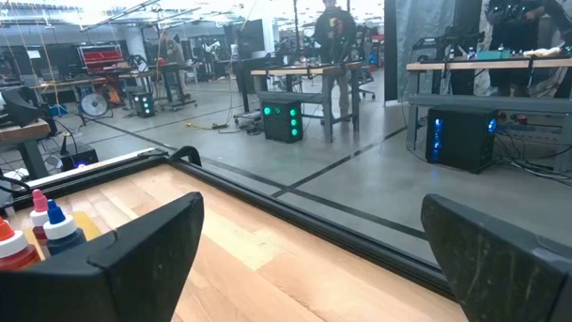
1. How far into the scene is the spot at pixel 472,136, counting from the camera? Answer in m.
2.313m
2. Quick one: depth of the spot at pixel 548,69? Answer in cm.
236.1cm
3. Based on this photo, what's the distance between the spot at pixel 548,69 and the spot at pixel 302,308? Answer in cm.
302.6cm
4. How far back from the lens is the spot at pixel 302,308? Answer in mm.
299mm
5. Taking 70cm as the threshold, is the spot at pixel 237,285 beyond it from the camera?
no
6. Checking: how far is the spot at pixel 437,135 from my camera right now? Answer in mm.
2542mm
